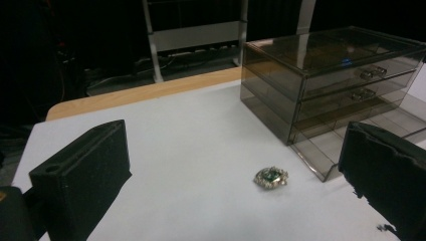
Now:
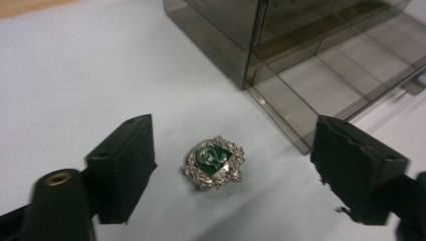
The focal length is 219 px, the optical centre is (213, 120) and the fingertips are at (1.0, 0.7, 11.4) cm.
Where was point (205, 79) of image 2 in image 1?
[265, 138]
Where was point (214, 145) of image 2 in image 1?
[271, 169]
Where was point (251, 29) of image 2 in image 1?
[293, 111]
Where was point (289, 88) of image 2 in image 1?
[316, 147]
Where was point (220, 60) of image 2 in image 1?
[274, 128]
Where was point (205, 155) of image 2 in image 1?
[267, 173]
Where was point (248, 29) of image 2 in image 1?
[291, 112]
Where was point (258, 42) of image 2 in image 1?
[296, 120]
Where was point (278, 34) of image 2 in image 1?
[310, 116]
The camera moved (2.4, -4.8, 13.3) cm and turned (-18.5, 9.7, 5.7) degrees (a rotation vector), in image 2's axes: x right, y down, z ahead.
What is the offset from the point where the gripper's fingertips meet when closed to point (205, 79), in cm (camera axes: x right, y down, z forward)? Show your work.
Same point in image 1: (265, 138)
Lens distortion: small
With the camera's turn undone = (265, 138) rotated by (18.5, -9.7, -5.7) degrees = (226, 63)
Disparity in x = 226 − 205 = 21 px
Pixels from centre = 226 − 213 = 13 px
Depth = (focal length × move right − pixels from centre × move ahead) / disparity = (219 × 2.4 − 13 × 13.3) / 21 = (525.6 − 172.9) / 21 = 352.7 / 21 = 16.8 cm
Right of the camera = (x − centre x) × depth / focal length = (205 − 213) × 16.8 / 219 = -0.6 cm
Down from the camera = (y − centre y) × depth / focal length = (79 − 120) × 16.8 / 219 = -3.1 cm
From the fingertips = (right, down, depth) − fingertips = (-0.6, -3.1, 16.8) − (1.0, 0.7, 11.4) = (-1.6, -3.8, 5.4) cm
Would closing now pinch that exact spot? no
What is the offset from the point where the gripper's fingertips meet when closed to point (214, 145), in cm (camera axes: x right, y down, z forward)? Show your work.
Same point in image 1: (271, 169)
Lens distortion: small
With the camera's turn undone = (271, 169) rotated by (18.5, -9.7, -5.7) degrees = (233, 93)
Disparity in y = 93 − 145 = -52 px
Pixels from centre = 93 − 120 = -27 px
Depth = (focal length × move down − pixels from centre × move ahead) / disparity = (219 × (-4.8) − (-27) × 13.3) / (-52) = (-1051.2 − (-359.1)) / (-52) = -692.1 / (-52) = 13.3 cm
Right of the camera = (x − centre x) × depth / focal length = (214 − 213) × 13.3 / 219 = 0.1 cm
Down from the camera = (y − centre y) × depth / focal length = (145 − 120) × 13.3 / 219 = 1.5 cm
From the fingertips = (right, down, depth) − fingertips = (0.1, 1.5, 13.3) − (1.0, 0.7, 11.4) = (-0.9, 0.8, 1.9) cm
Would closing now pinch that exact spot? no
